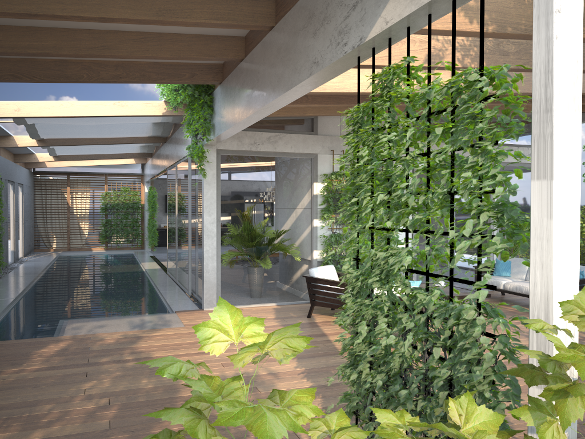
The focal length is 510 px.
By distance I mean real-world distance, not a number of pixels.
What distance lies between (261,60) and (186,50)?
1025 millimetres

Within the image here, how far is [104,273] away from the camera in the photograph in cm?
1367

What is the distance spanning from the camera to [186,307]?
8739 millimetres

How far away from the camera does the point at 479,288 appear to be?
7.68 ft

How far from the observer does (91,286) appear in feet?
37.3

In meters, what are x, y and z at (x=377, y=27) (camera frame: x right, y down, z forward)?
(0.50, -1.14, 3.00)

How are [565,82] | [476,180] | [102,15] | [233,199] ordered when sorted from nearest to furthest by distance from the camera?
[565,82] < [476,180] < [102,15] < [233,199]

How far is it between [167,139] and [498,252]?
11.9m

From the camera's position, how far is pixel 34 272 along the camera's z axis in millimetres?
13149

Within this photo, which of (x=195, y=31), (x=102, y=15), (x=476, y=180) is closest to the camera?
(x=476, y=180)

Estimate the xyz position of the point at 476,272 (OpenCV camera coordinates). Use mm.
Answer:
(3492, 1016, 9633)

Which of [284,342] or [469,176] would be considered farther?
[469,176]

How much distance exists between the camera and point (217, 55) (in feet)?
19.0

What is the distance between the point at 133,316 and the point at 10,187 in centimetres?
976

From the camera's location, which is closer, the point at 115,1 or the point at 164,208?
the point at 115,1

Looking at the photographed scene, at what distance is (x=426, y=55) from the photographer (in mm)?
5539

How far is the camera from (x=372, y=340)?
3.18 meters

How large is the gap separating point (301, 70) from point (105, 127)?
851cm

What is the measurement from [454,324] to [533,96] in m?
1.10

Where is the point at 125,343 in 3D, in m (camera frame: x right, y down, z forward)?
(-2.07, 1.53, 6.28)

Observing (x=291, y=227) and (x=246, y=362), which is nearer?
(x=246, y=362)

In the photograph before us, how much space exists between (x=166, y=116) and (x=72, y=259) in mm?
10151

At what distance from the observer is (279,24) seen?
15.3ft
